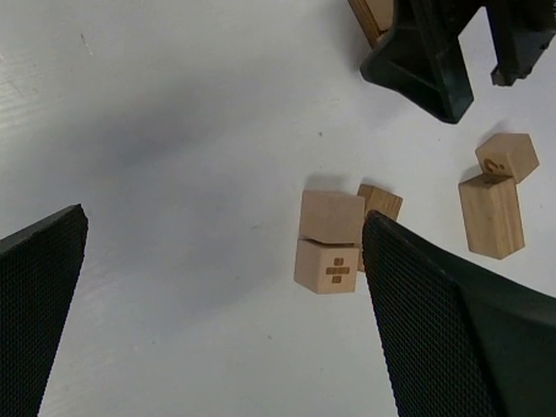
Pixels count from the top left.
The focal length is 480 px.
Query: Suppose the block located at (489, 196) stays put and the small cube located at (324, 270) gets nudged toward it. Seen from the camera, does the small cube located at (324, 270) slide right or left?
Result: Right
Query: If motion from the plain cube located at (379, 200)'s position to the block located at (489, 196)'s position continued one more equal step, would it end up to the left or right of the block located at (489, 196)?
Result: Right
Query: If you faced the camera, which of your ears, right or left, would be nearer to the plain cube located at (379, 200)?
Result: Left
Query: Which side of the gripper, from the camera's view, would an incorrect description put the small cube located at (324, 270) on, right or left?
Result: Left
